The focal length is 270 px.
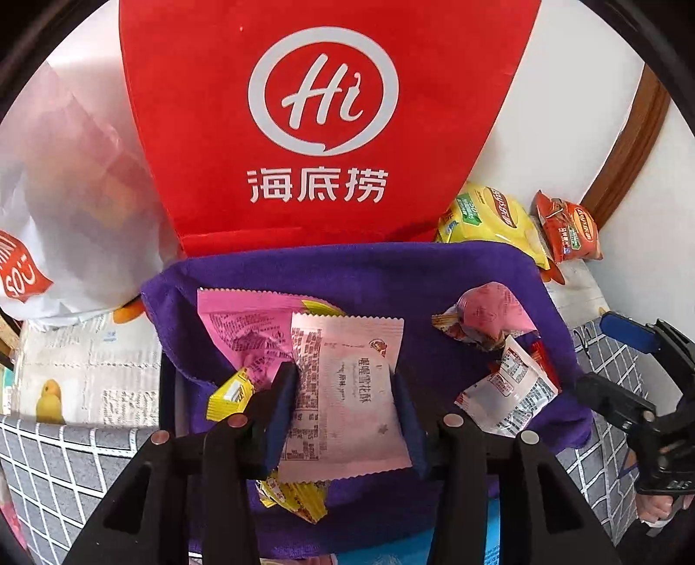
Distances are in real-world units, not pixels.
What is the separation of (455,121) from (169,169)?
0.185 meters

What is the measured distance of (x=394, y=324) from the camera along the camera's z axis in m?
0.124

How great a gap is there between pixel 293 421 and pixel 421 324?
0.147m

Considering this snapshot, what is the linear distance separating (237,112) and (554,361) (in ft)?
1.016

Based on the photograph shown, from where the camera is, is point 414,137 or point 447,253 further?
point 447,253

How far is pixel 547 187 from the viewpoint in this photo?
0.330 meters

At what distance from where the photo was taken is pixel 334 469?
93 millimetres

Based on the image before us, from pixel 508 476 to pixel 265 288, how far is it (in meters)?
0.196

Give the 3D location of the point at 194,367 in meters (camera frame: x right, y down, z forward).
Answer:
(-0.096, 0.043, 0.152)

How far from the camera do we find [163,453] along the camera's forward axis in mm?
55

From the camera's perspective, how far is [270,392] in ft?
0.309

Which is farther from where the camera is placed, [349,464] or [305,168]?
[305,168]

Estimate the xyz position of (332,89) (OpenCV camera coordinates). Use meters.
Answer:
(-0.005, -0.115, 0.111)

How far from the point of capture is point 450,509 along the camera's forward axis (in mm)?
42

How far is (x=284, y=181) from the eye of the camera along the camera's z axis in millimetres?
161

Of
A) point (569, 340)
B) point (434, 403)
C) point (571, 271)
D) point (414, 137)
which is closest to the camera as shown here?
point (434, 403)

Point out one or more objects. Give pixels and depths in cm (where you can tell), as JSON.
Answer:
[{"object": "white plastic bag", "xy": [65, 195]}, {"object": "red paper bag", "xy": [322, 117], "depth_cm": 12.5}, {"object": "pale pink snack packet", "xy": [348, 391], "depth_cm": 10.7}, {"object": "purple cloth", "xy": [391, 269], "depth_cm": 22.6}, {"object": "brighter pink packet", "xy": [243, 322], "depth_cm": 13.4}, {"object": "yellow packet", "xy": [228, 393], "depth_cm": 11.4}]

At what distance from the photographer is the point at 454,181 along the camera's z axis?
174 mm
